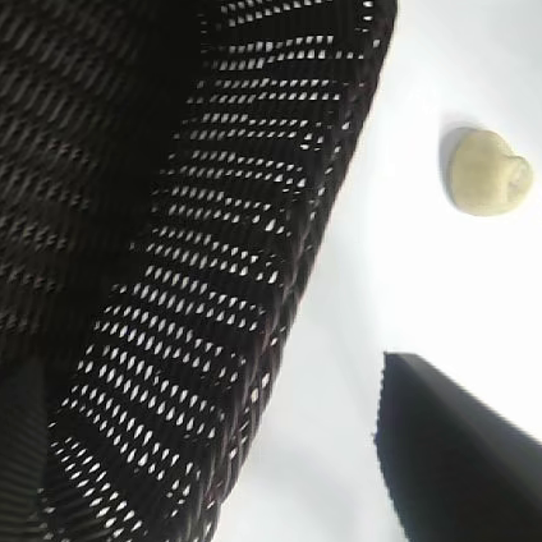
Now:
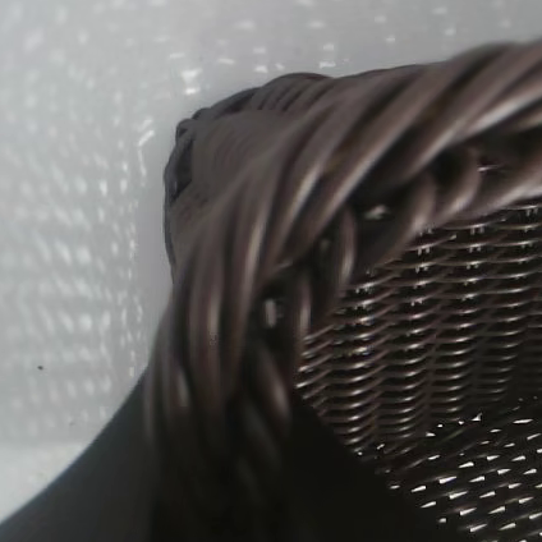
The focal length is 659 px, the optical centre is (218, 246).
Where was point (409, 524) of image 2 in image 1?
on the gripper
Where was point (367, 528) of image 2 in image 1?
on the gripper
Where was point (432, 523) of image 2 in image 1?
on the gripper
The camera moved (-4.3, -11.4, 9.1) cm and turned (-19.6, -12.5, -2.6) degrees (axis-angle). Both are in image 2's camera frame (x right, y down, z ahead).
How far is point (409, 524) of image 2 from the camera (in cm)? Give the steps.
In image 1: it moves with the camera, so can't triangulate
Estimated depth ≈ 6.8 cm
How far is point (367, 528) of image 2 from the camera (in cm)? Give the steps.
In image 1: it moves with the camera, so can't triangulate
Estimated depth ≈ 6.7 cm
